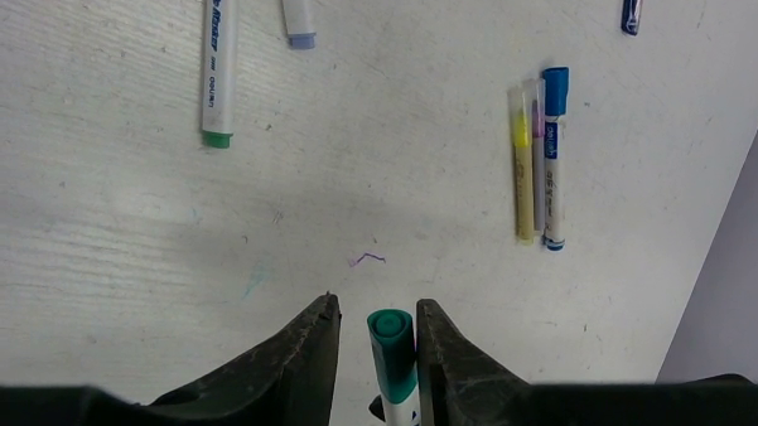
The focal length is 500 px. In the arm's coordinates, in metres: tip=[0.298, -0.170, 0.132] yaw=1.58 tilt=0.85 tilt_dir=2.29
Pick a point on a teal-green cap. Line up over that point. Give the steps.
Teal-green cap: at (215, 140)
Going straight down, the gripper lands at: (221, 218)
Gap right in the picture ≈ -0.001 m
Gap up in the picture ≈ 0.037 m
Picture right, in the arm's axes = (cos(yaw), sin(yaw)) = (cos(1.58), sin(1.58)) = (-0.009, 1.000)
Picture up, in the arm's axes = (-sin(yaw), cos(yaw)) = (-1.000, -0.009)
Move = gap right · picture right + gap up · picture up = -0.001 · (-0.009, 1.000) + 0.037 · (-1.000, -0.009) = (-0.037, -0.001) m
Target = tip + move = (0.298, -0.170) + (-0.037, -0.001) = (0.261, -0.171) m
Distance to move = √((-0.037)² + (-0.001)²) = 0.037 m
Lined up to begin with (within 0.02 m)? 0.037 ≥ 0.02, so no
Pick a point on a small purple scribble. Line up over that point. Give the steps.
Small purple scribble: at (368, 255)
Going straight down, the gripper lands at: (221, 218)
Gap right in the picture ≈ 0.086 m
Gap up in the picture ≈ -0.040 m
Picture right, in the arm's axes = (cos(yaw), sin(yaw)) = (cos(1.58), sin(1.58)) = (-0.009, 1.000)
Picture up, in the arm's axes = (-sin(yaw), cos(yaw)) = (-1.000, -0.009)
Move = gap right · picture right + gap up · picture up = 0.086 · (-0.009, 1.000) + (-0.040) · (-1.000, -0.009) = (0.039, 0.086) m
Target = tip + move = (0.298, -0.170) + (0.039, 0.086) = (0.337, -0.084) m
Distance to move = √(0.039² + 0.086²) = 0.094 m
Lined up to begin with (within 0.02 m)? 0.094 ≥ 0.02, so no
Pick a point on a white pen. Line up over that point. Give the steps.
White pen: at (556, 77)
Going straight down, the gripper lands at: (221, 218)
Gap right in the picture ≈ 0.234 m
Gap up in the picture ≈ 0.059 m
Picture right, in the arm's axes = (cos(yaw), sin(yaw)) = (cos(1.58), sin(1.58)) = (-0.009, 1.000)
Picture up, in the arm's axes = (-sin(yaw), cos(yaw)) = (-1.000, -0.009)
Move = gap right · picture right + gap up · picture up = 0.234 · (-0.009, 1.000) + 0.059 · (-1.000, -0.009) = (-0.061, 0.233) m
Target = tip + move = (0.298, -0.170) + (-0.061, 0.233) = (0.237, 0.063) m
Distance to move = √((-0.061)² + 0.233²) = 0.241 m
Lined up to begin with (within 0.02 m)? 0.241 ≥ 0.02, so no
